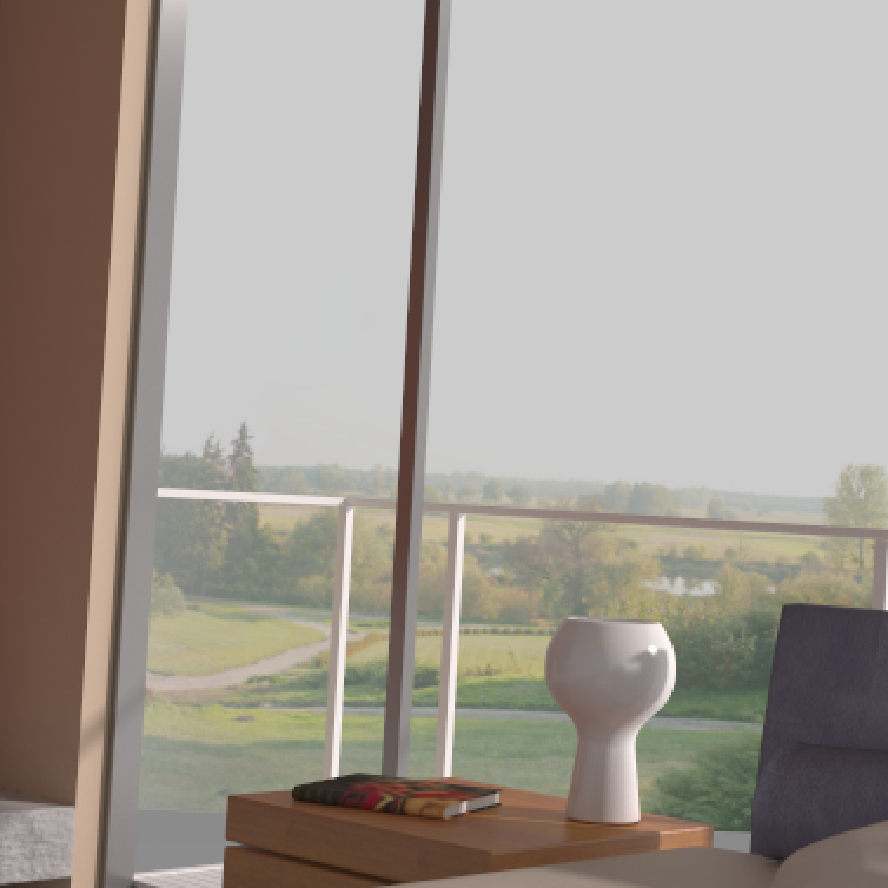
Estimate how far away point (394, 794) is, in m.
3.620
